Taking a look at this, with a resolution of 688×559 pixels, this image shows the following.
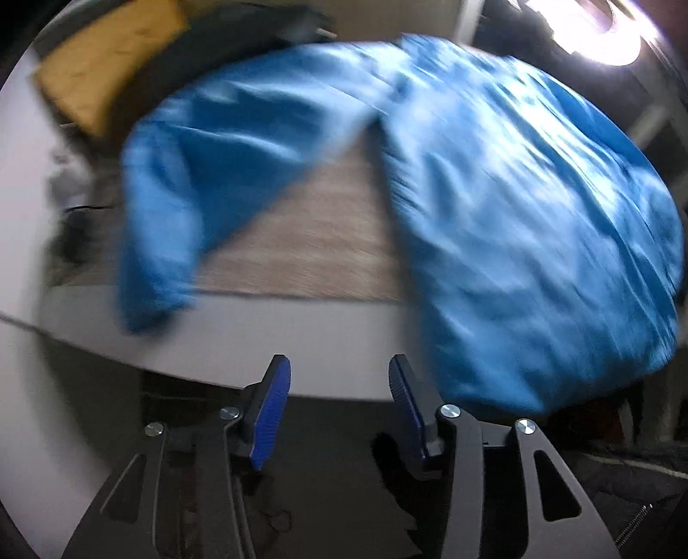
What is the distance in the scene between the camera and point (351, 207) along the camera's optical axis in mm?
245

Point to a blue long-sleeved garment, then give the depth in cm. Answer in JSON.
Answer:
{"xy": [516, 215], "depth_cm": 23.7}

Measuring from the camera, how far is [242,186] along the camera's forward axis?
224mm

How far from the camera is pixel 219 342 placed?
20.4 cm

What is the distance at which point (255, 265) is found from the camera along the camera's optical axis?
0.226 metres

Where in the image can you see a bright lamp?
(602, 31)

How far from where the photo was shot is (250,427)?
0.219 ft

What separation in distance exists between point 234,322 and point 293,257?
7.6cm

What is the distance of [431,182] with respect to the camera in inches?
9.65

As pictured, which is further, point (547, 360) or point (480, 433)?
point (547, 360)

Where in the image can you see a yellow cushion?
[108,56]

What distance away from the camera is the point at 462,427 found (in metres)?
0.063

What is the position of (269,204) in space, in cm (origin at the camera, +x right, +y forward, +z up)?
(-7.1, 24.4, 8.3)

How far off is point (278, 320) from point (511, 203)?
0.274 metres

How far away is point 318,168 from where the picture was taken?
0.854ft

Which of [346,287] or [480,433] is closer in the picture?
[480,433]

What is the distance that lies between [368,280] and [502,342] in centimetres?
13.1

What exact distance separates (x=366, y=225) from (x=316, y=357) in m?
0.126

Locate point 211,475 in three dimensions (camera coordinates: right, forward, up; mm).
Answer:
(-31, 45, -44)

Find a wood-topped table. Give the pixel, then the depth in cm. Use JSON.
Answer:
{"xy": [309, 231], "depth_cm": 23.7}
